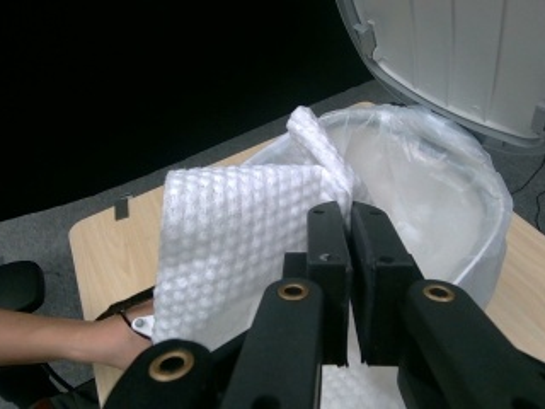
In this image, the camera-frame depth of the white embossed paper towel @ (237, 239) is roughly 13 cm.
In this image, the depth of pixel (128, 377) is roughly 6 cm.
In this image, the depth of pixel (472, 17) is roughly 21 cm.
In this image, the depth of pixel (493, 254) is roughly 22 cm.
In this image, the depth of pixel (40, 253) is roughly 149 cm.
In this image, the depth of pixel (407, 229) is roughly 36 cm.
